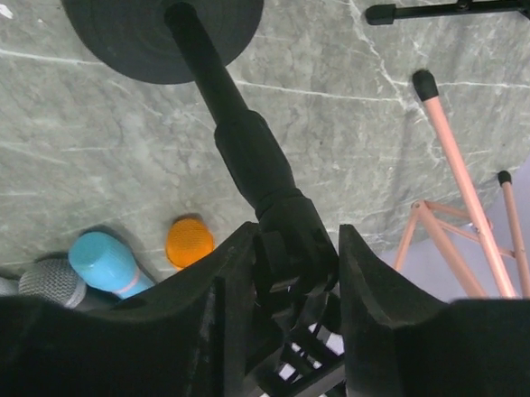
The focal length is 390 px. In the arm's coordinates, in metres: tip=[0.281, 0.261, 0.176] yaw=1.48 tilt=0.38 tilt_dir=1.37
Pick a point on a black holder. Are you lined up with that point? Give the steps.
Black holder: pixel (299, 248)
Where the gripper would land: (299, 227)
Error right in the image ≈ -0.004 m
Error up in the image ≈ 0.008 m, ignoring height (the point only appears below the landing spot because of the viewpoint)
Image right, in the arm's axes = (cos(yaw), sin(yaw)) = (cos(1.48), sin(1.48)) = (0.091, 0.996)
Image up, in the arm's axes = (-sin(yaw), cos(yaw)) = (-0.996, 0.091)
Move = error right * image right + error up * image up = -0.004 * (0.091, 0.996) + 0.008 * (-0.996, 0.091) = (-0.008, -0.003) m
Target = tip + move = (0.281, 0.261) + (-0.008, -0.003) = (0.273, 0.258) m
Distance to move = sqrt((-0.008)^2 + (-0.003)^2) = 0.009 m
Lined up (within 0.02 m)? 0.009 < 0.02, so yes
